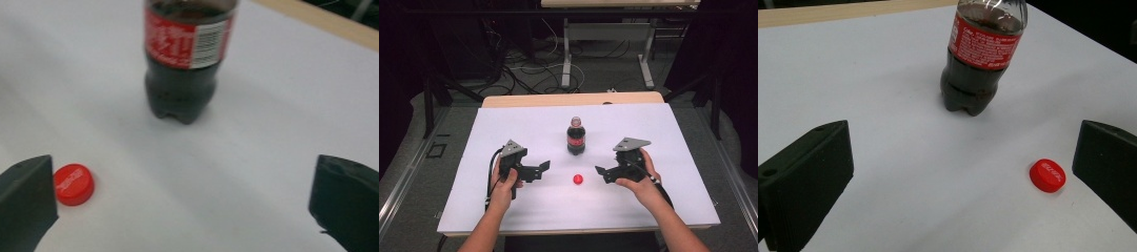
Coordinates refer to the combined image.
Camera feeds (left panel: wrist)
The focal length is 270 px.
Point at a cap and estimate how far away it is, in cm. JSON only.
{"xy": [73, 183], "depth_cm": 18.9}
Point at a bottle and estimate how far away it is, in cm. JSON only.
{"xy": [186, 61], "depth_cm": 18.1}
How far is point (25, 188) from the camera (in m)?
0.07
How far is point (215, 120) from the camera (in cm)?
24.2
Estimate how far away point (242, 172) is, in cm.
21.1
